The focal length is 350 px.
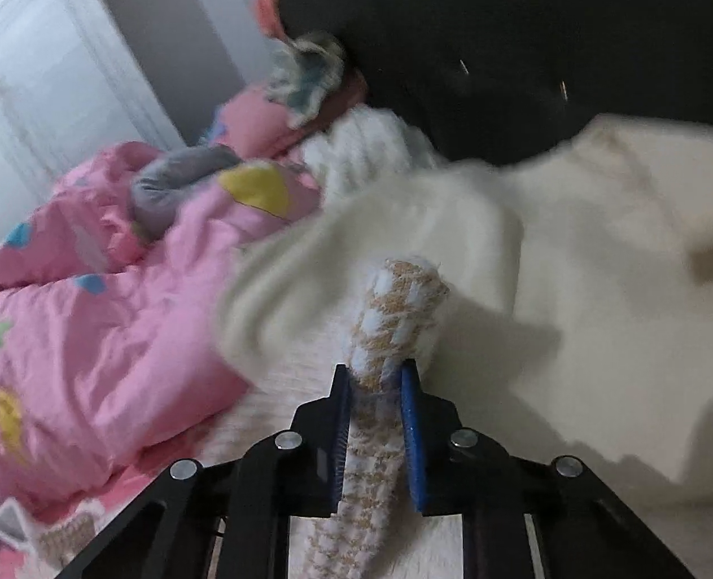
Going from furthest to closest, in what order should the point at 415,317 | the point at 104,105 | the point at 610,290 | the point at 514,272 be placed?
the point at 104,105 → the point at 514,272 → the point at 610,290 → the point at 415,317

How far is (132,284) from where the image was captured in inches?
14.61

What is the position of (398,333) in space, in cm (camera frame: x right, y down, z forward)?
(1.4, 1.5, 12.0)

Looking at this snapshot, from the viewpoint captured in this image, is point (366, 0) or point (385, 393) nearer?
point (385, 393)

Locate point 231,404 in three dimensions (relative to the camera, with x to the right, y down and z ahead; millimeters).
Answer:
(-111, 101, 284)

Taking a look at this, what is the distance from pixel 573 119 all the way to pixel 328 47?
0.535m

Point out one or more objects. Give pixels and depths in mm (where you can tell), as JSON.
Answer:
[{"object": "checked sleeve", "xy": [398, 312], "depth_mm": 120}, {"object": "dark headboard", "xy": [546, 13]}, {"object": "white wardrobe", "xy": [20, 102]}]

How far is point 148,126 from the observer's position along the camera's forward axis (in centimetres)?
151.8

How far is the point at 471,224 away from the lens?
22.9cm

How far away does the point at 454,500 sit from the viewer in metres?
0.063

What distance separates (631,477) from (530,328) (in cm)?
9.0

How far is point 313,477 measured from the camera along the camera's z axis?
0.070 meters

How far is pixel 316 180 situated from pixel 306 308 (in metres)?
0.238

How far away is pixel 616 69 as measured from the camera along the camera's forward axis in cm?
18.5

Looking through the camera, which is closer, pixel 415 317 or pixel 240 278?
pixel 415 317

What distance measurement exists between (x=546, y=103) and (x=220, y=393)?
427 millimetres

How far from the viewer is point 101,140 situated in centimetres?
145.0

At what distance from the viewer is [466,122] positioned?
45.2cm
